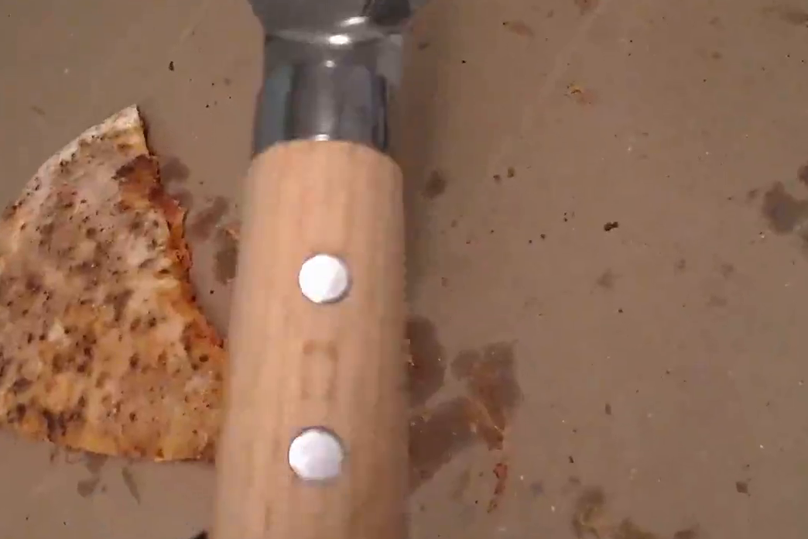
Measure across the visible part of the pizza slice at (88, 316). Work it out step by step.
Actual span ≈ 16.5 cm
Edge pixels: (59, 444), (136, 109)
Span in pixels = √((136 - 59)² + (444 - 109)²) = 344 px
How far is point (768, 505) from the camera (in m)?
0.197
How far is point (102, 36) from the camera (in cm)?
42.1
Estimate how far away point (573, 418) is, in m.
0.231
